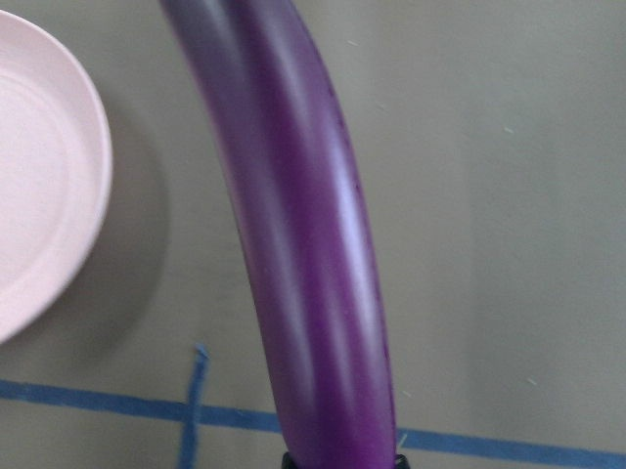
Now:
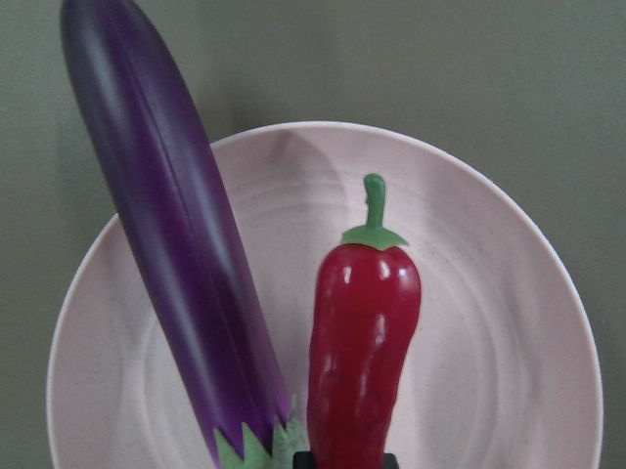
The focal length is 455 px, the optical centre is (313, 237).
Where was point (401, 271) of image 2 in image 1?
out of view
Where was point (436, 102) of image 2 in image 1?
[91, 25]
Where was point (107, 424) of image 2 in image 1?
out of view
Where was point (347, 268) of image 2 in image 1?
out of view
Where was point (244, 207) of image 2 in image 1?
out of view
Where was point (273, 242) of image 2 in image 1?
out of view
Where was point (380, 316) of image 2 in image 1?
out of view
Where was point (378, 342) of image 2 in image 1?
out of view
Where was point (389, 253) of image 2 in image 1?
out of view
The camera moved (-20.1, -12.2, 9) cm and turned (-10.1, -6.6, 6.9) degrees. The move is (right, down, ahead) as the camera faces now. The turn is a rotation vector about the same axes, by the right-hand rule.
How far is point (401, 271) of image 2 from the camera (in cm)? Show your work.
Same point in image 1: out of view, so can't triangulate
Depth by eye ≈ 13.8 cm
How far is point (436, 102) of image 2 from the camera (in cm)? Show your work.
Same point in image 1: (91, 25)
Lens distortion: small
Corrected for the turn = (91, 25) rotated by (10.1, 6.6, -6.9) degrees = (106, -39)
Parallax in x = 106 - 436 = -330 px
Pixels from centre = 106 - 313 = -207 px
Depth = (focal length · move right - pixels from centre · move ahead) / parallax = (455 · (-20.1) - (-207) · 9) / (-330) = (-9145.5 - (-1863)) / (-330) = -7282.5 / (-330) = 22.1 cm
